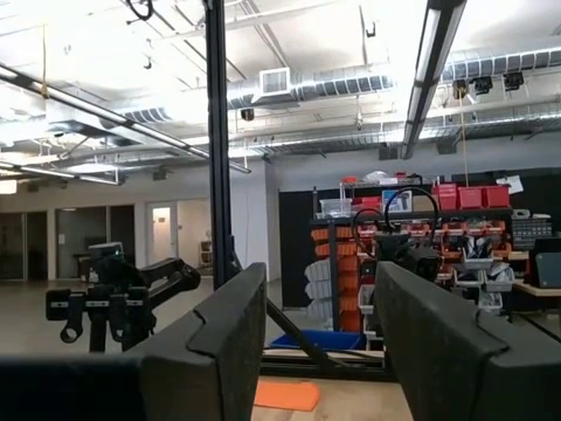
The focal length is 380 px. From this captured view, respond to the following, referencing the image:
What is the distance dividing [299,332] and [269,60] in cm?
332.3

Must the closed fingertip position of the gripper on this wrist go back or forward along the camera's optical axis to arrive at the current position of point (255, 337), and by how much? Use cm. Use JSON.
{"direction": "back", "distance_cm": 2.5}

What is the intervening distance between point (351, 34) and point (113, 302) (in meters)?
3.135

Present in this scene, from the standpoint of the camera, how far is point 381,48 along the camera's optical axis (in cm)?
347.8

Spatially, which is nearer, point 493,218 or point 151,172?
point 493,218

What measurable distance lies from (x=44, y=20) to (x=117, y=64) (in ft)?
2.278

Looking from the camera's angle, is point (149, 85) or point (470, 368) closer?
point (470, 368)

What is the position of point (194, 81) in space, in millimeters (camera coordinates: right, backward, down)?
(-872, -3834, -1309)

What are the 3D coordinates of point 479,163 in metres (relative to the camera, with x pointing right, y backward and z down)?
(2.491, -4.688, -0.592)

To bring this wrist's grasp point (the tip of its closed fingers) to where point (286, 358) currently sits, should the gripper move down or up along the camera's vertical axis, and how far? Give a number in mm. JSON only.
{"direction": "down", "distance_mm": 300}

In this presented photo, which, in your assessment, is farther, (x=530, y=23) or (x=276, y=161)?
(x=276, y=161)

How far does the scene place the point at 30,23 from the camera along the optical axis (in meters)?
2.882

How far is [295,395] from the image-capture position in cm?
67.3

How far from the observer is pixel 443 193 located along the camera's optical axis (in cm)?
222.7

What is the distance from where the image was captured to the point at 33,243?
5395 millimetres

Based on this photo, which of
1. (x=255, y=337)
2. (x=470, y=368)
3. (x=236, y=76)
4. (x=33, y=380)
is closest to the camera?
(x=33, y=380)

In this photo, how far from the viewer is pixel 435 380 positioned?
72 mm

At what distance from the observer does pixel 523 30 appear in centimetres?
318.0

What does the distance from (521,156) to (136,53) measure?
4.476 m

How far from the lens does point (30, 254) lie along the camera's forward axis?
539.3 cm

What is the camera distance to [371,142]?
16.152 feet

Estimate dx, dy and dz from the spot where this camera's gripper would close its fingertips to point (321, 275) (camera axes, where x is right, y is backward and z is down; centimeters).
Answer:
(29.9, -272.4, 46.8)

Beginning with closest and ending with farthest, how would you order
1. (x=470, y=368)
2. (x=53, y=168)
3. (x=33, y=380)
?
(x=33, y=380), (x=470, y=368), (x=53, y=168)

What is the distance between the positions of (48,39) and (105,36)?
0.454 m

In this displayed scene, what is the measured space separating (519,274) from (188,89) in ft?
11.103

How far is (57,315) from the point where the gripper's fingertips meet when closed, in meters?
0.795

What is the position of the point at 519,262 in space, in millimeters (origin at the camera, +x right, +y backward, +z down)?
(1460, -2280, 318)
